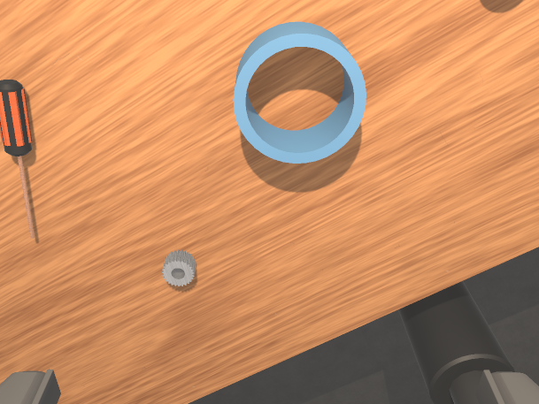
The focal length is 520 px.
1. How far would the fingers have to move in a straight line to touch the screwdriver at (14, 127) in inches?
14.7 inches.
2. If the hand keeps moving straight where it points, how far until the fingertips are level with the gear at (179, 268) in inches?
12.6 inches.
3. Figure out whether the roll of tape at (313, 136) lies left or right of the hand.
Right.
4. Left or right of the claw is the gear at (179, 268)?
Left.
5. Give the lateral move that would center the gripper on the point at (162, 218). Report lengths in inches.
3.6 inches left.
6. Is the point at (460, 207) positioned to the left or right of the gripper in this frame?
Right.
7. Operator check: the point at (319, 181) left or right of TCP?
Right.
